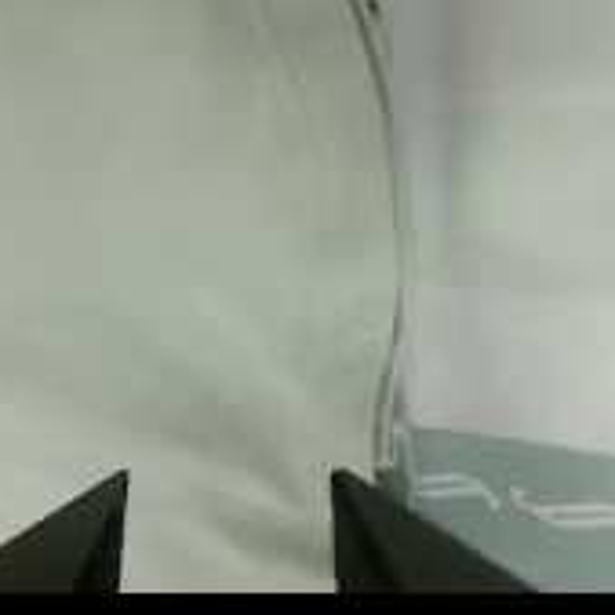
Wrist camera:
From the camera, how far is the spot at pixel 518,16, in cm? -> 16.6cm or so.
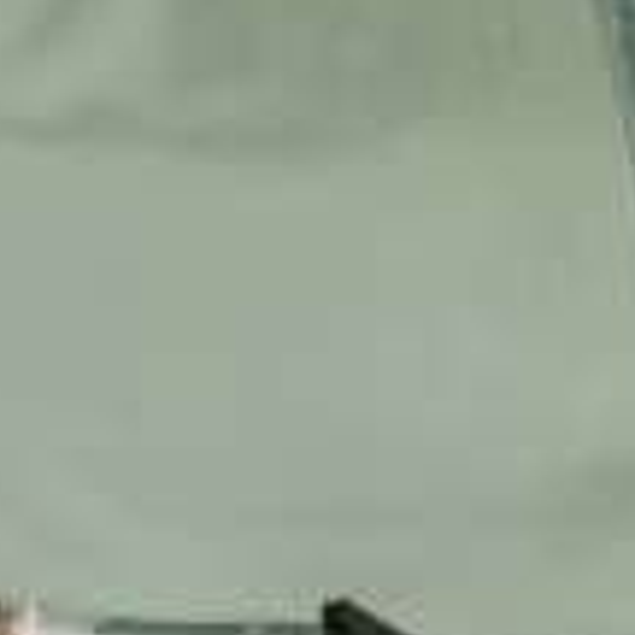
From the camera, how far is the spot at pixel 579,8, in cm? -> 24.6cm or so.
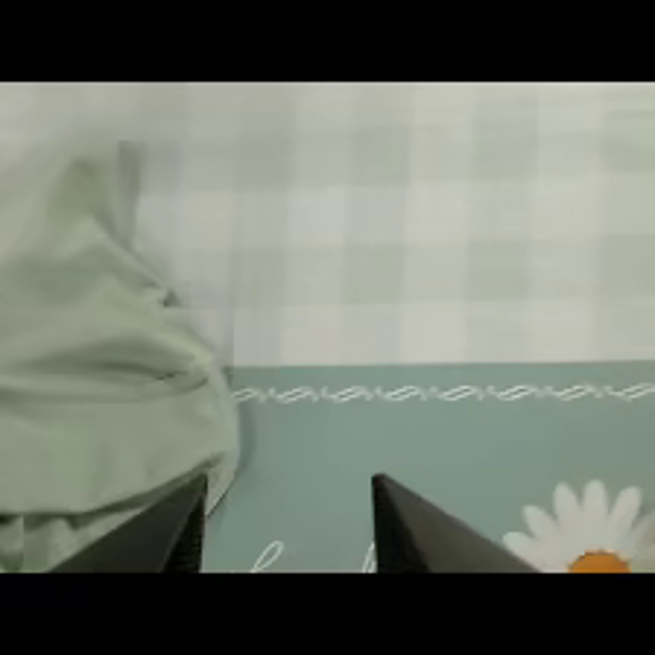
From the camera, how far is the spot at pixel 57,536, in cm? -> 45.4cm or so.
